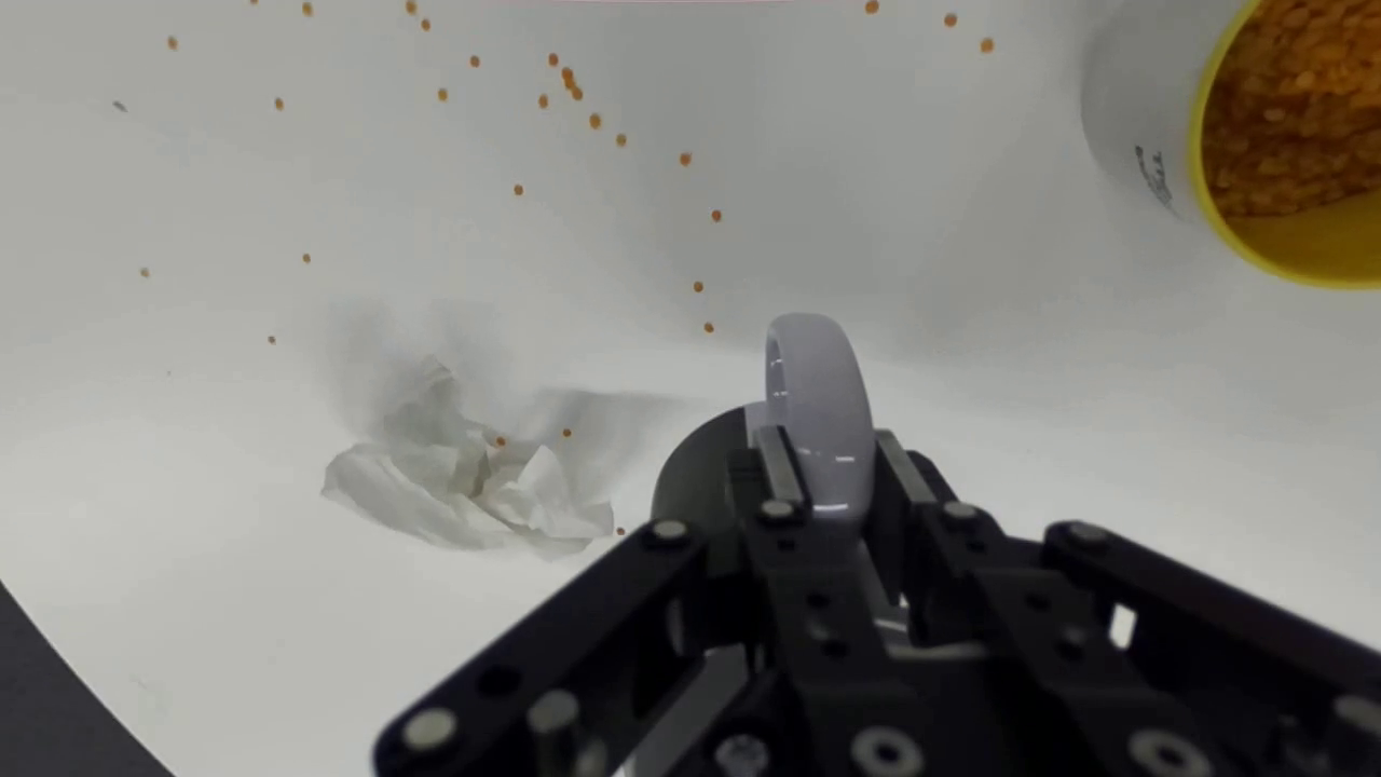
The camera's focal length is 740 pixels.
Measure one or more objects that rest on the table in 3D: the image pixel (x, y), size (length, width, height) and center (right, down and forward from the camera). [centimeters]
crumpled white tissue: [432, 473]; [12.0, 6.8, 5.8]; [-9.7, 5.0, 34.6] cm

